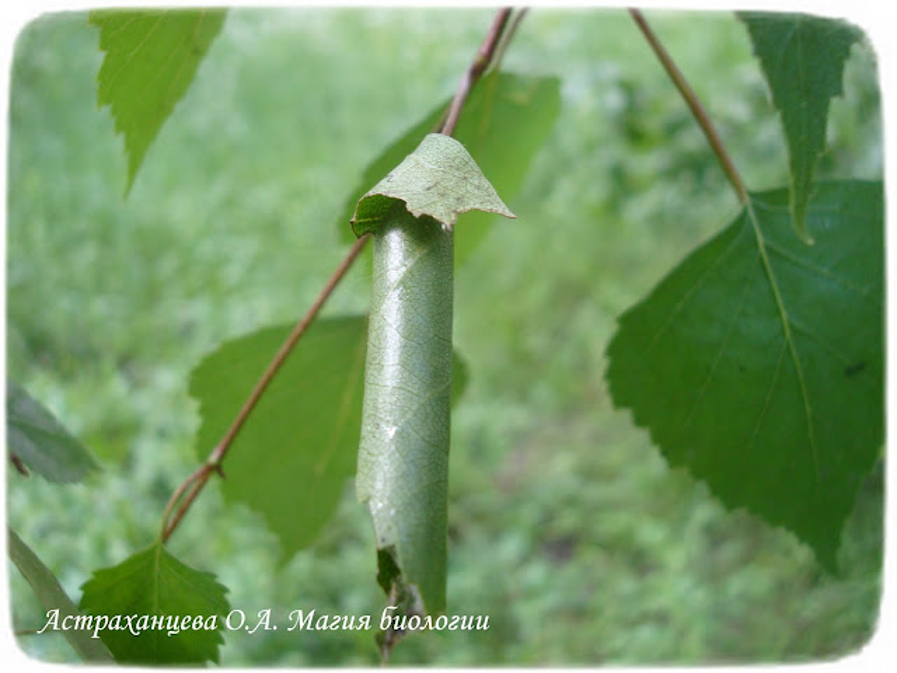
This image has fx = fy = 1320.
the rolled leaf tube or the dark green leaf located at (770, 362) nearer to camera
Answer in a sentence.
The rolled leaf tube is nearer the lens.
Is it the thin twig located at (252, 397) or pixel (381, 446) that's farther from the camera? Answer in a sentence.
The thin twig located at (252, 397) is farther.
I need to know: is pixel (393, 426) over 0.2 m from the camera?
no
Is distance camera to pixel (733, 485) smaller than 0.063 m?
no
